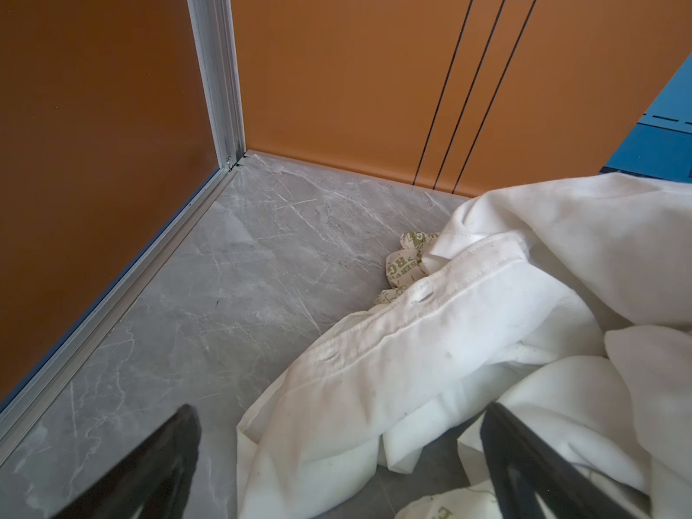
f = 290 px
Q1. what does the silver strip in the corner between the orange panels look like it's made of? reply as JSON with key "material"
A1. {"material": "metal"}

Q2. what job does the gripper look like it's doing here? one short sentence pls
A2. It seems to be getting ready to pick up or handle the crumpled white cloth.

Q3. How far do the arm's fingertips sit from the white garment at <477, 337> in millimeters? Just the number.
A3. 116

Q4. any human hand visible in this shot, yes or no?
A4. No, none in view.

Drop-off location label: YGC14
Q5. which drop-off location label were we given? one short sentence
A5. The drop-off location label is YGC14.

